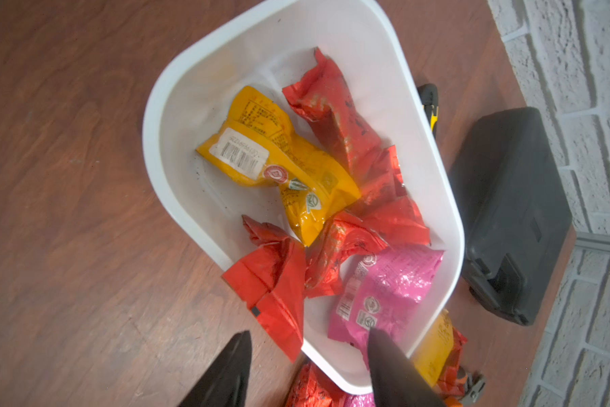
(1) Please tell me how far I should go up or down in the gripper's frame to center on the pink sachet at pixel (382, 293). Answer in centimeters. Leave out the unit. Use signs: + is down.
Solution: 7.1
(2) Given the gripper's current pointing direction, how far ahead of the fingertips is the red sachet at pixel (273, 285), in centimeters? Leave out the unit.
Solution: 2.0
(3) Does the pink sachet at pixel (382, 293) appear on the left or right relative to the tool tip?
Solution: right
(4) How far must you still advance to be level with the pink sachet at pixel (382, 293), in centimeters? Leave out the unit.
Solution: 9.1
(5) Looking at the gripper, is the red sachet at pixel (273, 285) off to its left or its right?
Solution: left
